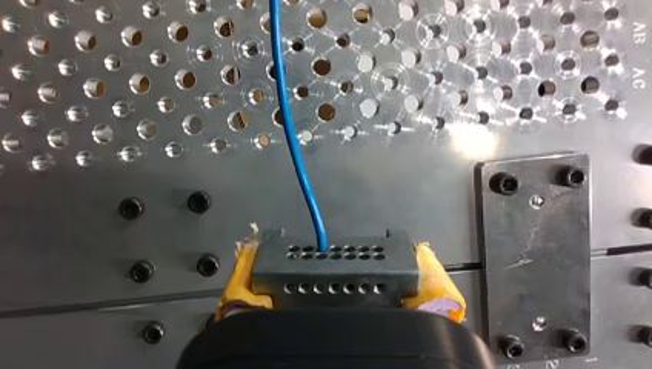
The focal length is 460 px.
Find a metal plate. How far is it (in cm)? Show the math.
Pixel: (532, 254)
Opposite edges: (480, 260), (589, 256)
Span in pixels = sqrt((589 - 480)^2 + (260 - 256)^2) = 109 px
Real span: about 5.1 cm
Distance = focal length * real span / span in pixels = 460 * 5.1 / 109 = 21.5 cm
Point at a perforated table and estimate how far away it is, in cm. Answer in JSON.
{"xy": [99, 176], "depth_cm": 21.0}
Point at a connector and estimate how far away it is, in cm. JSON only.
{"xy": [334, 266], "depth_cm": 11.2}
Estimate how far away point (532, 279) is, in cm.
22.1
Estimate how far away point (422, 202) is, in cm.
21.7
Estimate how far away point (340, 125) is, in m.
0.21
